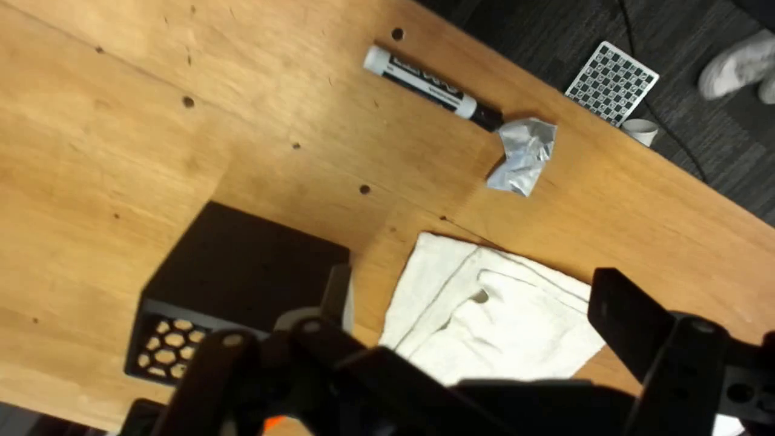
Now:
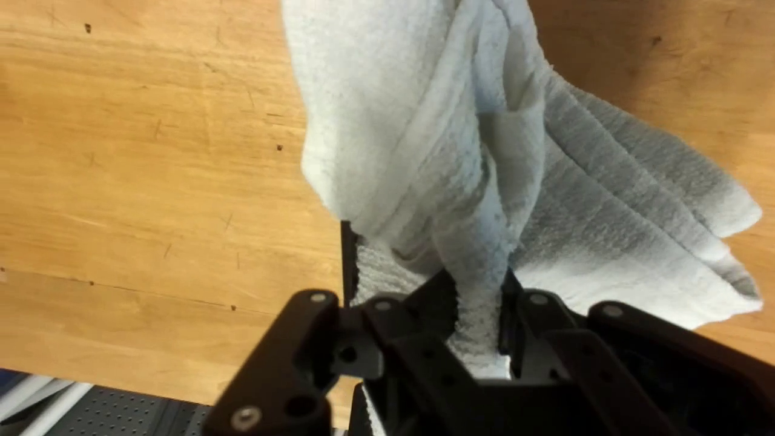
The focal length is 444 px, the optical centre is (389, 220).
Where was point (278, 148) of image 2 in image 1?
[116, 215]
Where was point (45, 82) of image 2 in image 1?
out of view
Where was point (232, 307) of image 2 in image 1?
[35, 320]
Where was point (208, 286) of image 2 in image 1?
[16, 299]
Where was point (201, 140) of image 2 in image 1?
[47, 192]
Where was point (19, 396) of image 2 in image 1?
out of view
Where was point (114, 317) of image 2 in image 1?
out of view
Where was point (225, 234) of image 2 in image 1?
[47, 263]
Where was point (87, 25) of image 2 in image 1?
out of view
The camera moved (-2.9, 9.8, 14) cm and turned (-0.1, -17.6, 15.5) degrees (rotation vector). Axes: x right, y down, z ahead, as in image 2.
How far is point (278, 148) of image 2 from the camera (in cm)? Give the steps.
Same point in image 1: (116, 215)
Lens distortion: small
Without the rotation = (116, 215) rotated by (0.1, 17.6, -15.5) degrees = (284, 262)
Disparity in y = 262 - 148 = 114 px
Pixels from centre = 262 - 220 = 42 px
Depth = (focal length * move down - pixels from centre * move ahead) / disparity = (444 * 9.8 - 42 * 14) / 114 = (4351.2 - 588) / 114 = 3763.2 / 114 = 33.0 cm
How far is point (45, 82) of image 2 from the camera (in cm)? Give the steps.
Same point in image 1: out of view, so can't triangulate
Depth: about 31.9 cm
